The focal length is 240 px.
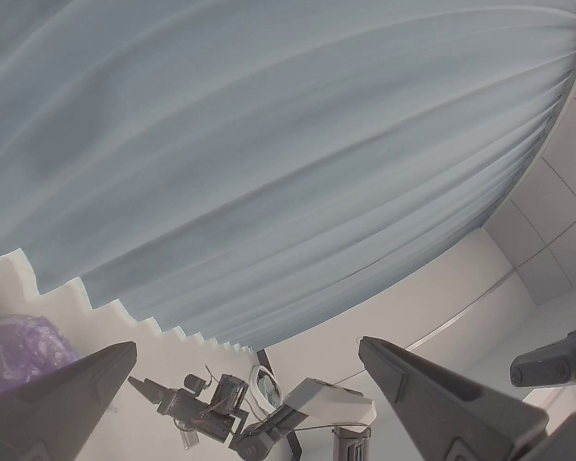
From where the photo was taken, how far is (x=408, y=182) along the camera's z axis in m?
0.791

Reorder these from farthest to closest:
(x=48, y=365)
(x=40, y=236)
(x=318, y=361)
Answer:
(x=318, y=361), (x=40, y=236), (x=48, y=365)

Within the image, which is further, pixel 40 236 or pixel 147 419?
pixel 147 419

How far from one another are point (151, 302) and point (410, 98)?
0.969 metres

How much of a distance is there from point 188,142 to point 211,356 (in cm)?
127.9

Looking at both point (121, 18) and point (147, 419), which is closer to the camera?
point (121, 18)

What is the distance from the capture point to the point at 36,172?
9.49 inches

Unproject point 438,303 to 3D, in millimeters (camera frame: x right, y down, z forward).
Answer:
(1471, 694, 2117)

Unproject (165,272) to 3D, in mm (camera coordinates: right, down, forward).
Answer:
(-334, 118, 597)

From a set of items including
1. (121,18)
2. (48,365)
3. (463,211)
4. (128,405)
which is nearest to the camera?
(121,18)

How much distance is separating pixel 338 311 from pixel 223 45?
2.092m

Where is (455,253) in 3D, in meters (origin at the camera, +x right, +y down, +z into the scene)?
(1.749, 0.235, 2.276)

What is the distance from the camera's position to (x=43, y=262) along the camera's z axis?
39.1cm

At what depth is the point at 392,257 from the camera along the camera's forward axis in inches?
54.87

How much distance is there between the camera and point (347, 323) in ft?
7.181

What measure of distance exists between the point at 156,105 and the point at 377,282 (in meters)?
1.832

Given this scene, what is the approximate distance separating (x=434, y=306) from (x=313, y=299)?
151.1 cm

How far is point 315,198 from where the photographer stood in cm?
63.8

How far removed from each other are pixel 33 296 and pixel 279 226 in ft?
2.315

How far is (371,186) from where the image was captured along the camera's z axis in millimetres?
725

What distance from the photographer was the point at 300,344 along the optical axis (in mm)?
2167

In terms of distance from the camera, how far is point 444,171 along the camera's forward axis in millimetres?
846

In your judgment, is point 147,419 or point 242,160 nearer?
point 242,160
